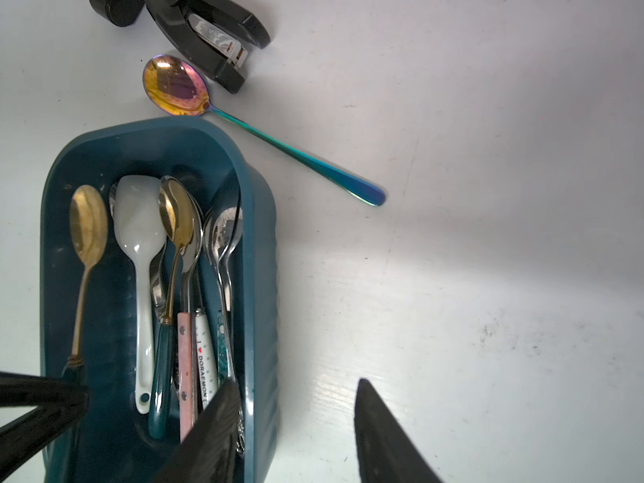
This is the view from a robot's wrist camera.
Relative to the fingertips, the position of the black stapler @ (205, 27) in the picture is higher.
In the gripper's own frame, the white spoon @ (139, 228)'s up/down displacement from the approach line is 0.001 m up.
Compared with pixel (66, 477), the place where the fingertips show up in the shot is higher.
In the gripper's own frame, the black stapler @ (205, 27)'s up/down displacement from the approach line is 0.128 m up.
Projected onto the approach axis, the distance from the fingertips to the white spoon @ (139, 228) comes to 0.130 m.
